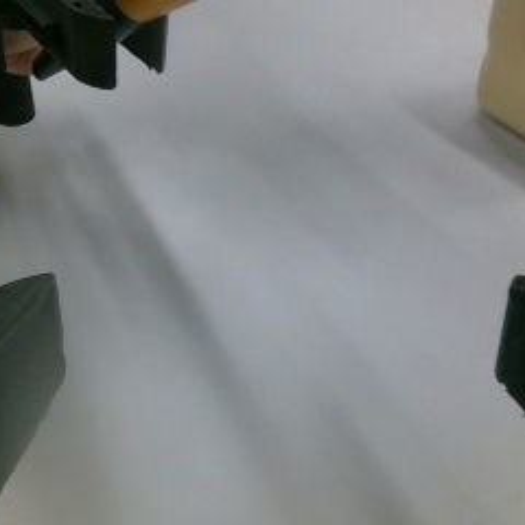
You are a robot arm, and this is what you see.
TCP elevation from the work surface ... 9 centimetres.
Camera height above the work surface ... 18 centimetres.
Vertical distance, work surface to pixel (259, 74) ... 0 centimetres.
